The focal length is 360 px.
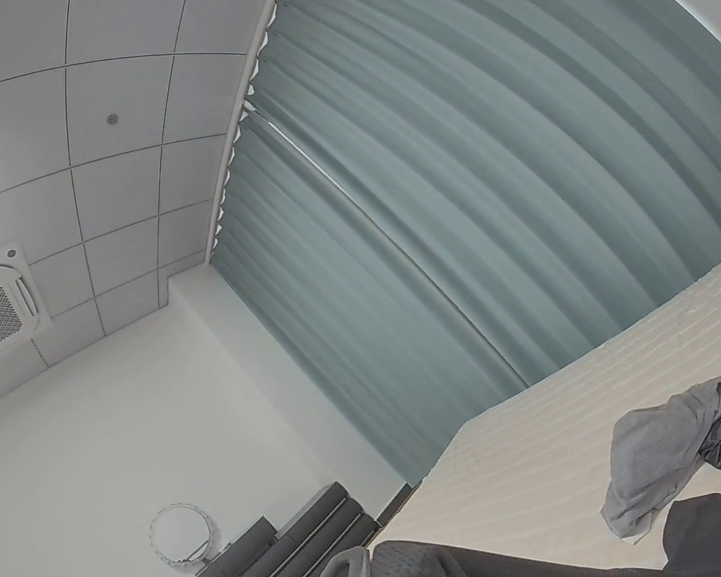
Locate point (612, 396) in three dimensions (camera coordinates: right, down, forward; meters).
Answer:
(0.705, 0.267, 0.826)

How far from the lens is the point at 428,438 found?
2.42 m

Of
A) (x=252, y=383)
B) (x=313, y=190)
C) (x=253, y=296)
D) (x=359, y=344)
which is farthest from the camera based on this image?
(x=253, y=296)

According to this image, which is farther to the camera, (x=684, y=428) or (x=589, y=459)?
(x=589, y=459)

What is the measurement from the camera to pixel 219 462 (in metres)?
2.62

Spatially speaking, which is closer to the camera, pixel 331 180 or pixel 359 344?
pixel 331 180

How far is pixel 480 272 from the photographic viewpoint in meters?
1.77

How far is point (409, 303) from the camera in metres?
2.12

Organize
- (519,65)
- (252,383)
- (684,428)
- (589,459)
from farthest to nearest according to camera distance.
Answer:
(252,383), (519,65), (589,459), (684,428)

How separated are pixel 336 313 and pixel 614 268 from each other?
1768 mm

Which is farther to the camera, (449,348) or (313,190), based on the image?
(313,190)

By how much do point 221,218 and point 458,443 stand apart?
2654 mm

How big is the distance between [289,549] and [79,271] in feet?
8.47

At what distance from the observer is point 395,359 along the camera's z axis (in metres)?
2.36

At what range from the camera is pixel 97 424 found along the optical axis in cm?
241.7

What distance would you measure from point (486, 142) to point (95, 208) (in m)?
2.34

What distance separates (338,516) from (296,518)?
348mm

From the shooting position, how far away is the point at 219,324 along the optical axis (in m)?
3.08

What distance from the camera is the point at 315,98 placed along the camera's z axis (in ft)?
6.63

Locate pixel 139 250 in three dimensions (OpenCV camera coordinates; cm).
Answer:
(-176.1, -36.9, 262.9)

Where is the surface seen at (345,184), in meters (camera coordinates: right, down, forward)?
(-0.090, -0.615, 2.113)

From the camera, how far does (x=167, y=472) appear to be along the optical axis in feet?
7.90

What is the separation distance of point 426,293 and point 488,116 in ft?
3.19
